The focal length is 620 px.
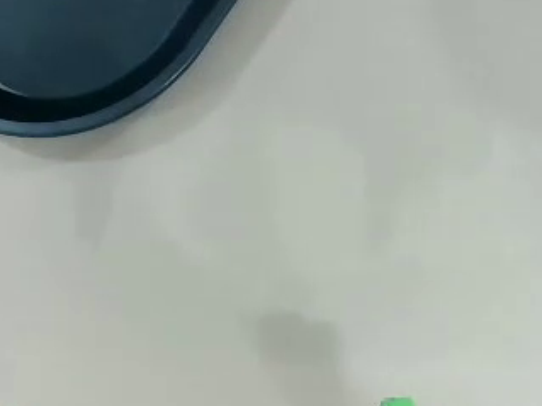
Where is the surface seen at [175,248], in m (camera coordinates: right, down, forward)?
(-0.031, 0.015, 0.197)

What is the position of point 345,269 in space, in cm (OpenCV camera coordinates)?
(2.5, 2.1, 20.0)

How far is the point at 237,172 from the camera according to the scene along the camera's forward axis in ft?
0.654

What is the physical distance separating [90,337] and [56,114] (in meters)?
0.074

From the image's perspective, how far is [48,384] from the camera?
7.59 inches

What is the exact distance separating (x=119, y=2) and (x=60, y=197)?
6.9 cm

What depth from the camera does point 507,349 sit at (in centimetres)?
20.3

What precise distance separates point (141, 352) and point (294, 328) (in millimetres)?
51

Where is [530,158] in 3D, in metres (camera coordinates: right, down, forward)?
(0.093, -0.017, 0.206)

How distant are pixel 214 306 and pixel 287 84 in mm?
77

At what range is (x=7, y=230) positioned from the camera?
7.63 inches

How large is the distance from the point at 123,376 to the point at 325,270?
0.076 m

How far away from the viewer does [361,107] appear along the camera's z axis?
0.665 feet

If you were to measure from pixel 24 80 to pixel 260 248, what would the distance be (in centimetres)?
9.7

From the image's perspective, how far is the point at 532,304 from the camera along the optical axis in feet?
0.671

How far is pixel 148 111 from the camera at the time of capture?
0.650 feet

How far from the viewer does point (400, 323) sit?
0.660 ft

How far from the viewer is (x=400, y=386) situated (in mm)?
200
